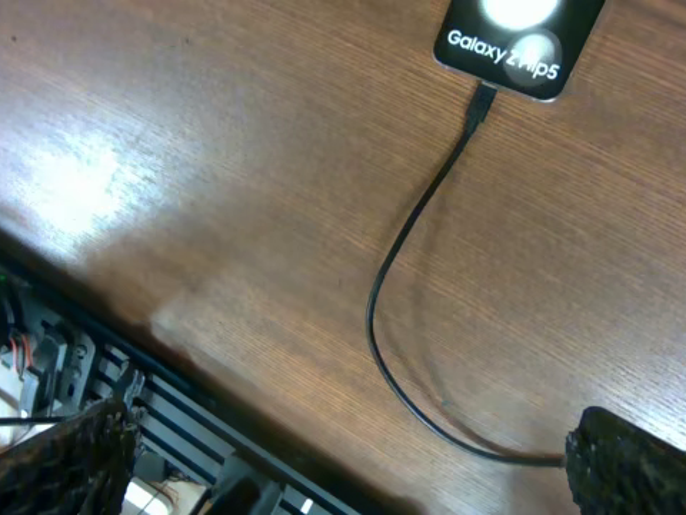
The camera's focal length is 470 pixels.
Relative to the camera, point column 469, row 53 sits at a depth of 240mm.
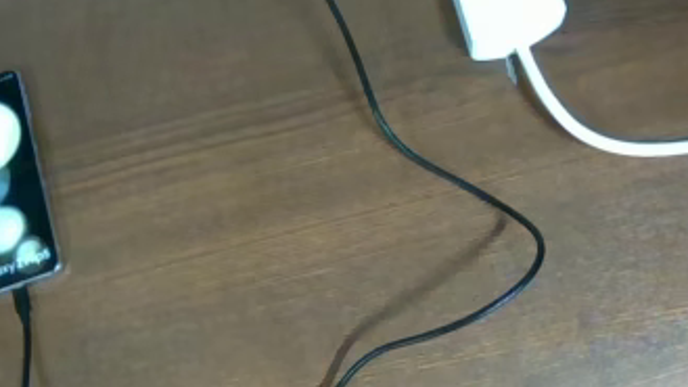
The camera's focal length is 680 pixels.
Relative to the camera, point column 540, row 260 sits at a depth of 436mm.
